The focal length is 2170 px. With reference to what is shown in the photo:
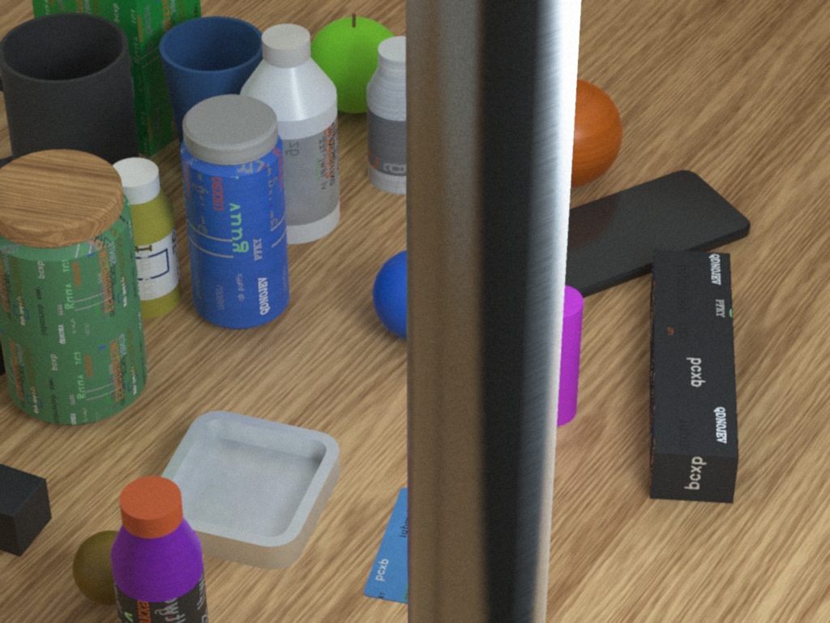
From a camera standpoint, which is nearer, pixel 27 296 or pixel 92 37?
pixel 27 296

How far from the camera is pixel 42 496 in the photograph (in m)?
1.20

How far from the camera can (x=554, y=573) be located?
118.3 cm

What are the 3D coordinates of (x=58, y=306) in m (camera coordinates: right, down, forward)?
(-0.199, -0.003, 1.209)

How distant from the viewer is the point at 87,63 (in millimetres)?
1438

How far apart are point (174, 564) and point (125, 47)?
442 millimetres

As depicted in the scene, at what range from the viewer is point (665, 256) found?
1.34 metres

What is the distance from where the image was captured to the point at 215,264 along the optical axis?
4.280ft

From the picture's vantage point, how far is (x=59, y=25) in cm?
141.9

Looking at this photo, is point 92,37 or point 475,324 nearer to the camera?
point 475,324

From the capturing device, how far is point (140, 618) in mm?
1077

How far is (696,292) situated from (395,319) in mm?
183

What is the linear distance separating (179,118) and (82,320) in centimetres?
24.3

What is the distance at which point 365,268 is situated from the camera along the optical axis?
1388 millimetres

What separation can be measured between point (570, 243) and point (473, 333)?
788 mm

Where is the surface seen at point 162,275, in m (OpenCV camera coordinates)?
(-0.156, -0.022, 1.334)

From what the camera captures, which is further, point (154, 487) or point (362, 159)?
point (362, 159)
